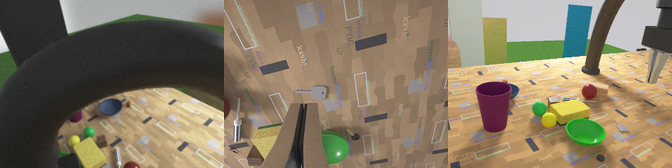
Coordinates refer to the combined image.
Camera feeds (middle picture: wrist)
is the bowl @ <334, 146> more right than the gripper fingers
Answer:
Yep
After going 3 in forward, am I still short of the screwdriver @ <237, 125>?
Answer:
Yep
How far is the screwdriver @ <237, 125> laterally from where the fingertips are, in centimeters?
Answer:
left 15.0
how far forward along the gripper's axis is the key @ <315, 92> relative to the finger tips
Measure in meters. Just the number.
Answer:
0.131
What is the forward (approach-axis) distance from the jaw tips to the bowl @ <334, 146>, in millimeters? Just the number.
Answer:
125
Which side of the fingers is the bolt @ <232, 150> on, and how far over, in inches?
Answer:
left 7.6
